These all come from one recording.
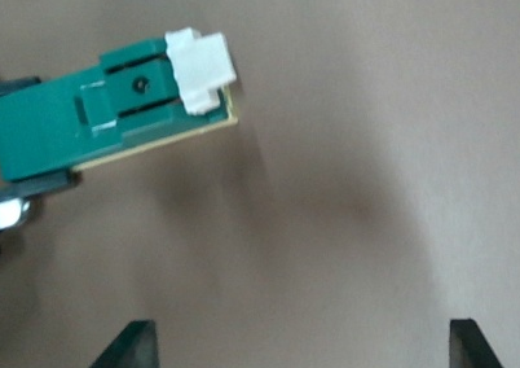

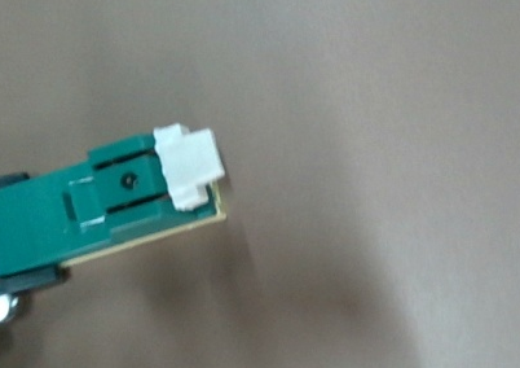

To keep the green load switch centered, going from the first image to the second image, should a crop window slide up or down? Down
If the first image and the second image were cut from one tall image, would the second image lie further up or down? Up
